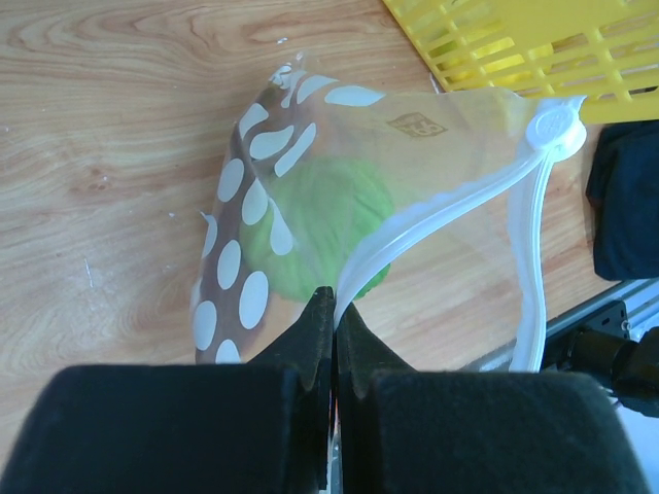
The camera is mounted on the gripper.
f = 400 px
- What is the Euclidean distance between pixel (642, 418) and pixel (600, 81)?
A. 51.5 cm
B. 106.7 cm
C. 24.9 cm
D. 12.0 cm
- A.
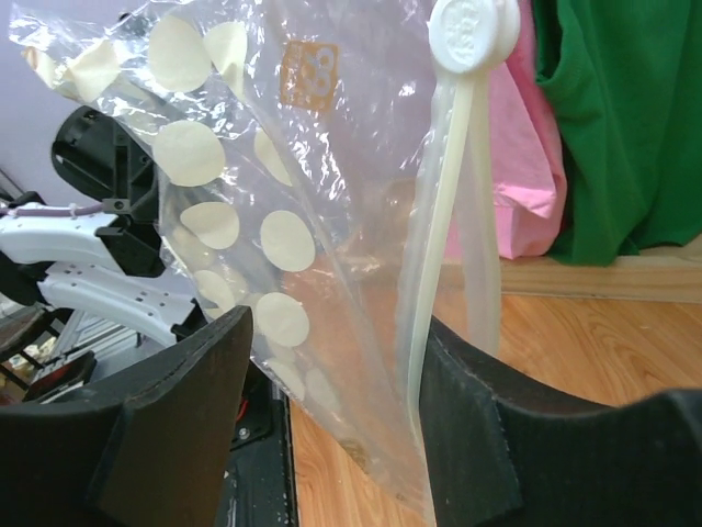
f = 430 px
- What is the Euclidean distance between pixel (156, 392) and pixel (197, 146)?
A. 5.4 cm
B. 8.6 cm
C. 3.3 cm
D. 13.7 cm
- D.
